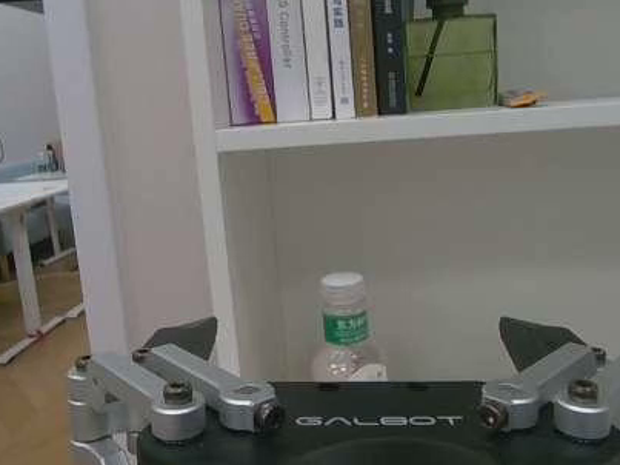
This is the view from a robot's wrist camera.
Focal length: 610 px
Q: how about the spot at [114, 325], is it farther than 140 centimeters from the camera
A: no
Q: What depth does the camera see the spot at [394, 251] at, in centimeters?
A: 75.5 centimeters
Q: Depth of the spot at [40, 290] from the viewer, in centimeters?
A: 392.8 centimeters
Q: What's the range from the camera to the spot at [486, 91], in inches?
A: 22.7 inches
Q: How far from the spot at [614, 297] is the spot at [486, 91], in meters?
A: 0.340 meters
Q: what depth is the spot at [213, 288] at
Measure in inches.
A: 20.9 inches
